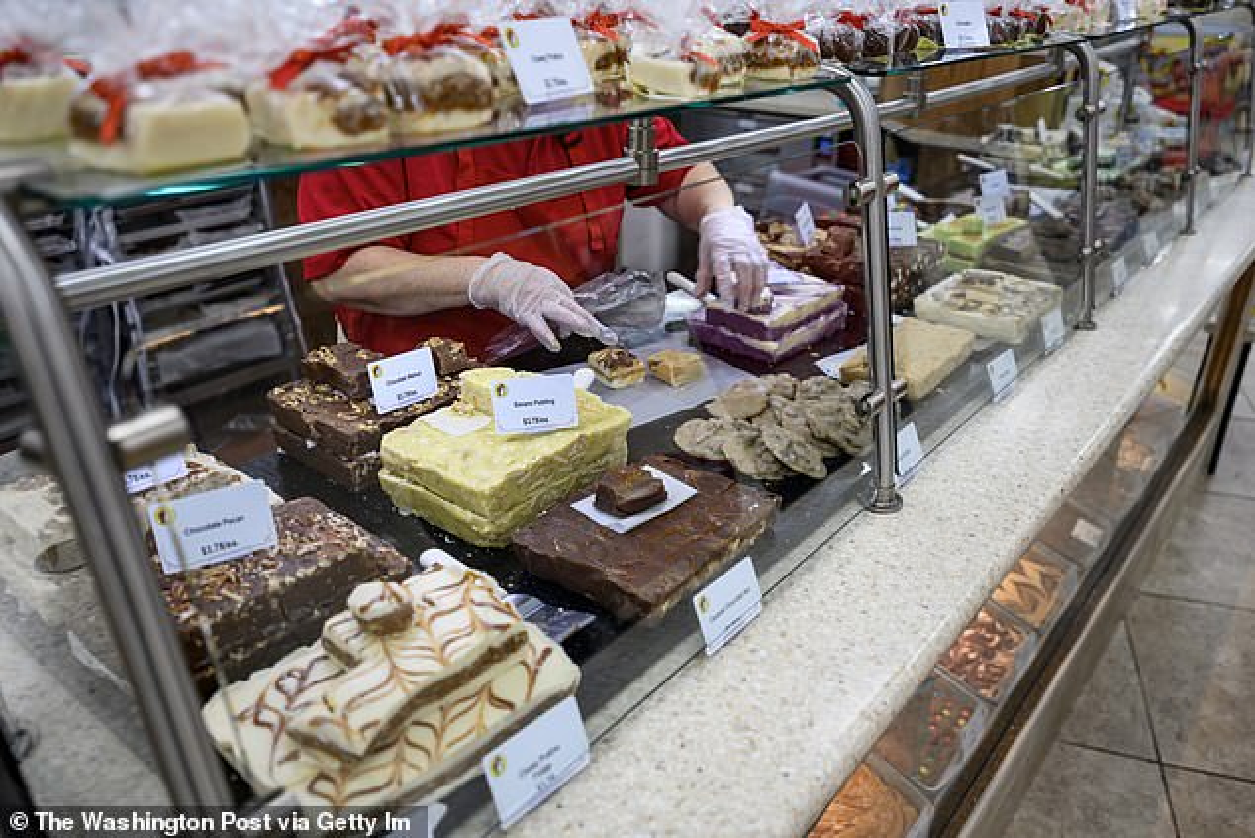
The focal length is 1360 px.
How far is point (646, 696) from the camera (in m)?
1.152
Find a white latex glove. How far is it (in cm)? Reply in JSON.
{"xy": [533, 302], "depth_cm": 145.9}
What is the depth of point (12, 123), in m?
0.888
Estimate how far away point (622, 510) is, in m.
1.278
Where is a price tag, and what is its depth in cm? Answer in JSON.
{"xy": [212, 525], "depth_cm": 107.8}
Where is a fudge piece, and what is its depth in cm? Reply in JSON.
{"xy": [396, 755], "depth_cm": 101.7}
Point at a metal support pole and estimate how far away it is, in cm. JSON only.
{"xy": [877, 290], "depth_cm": 136.4}
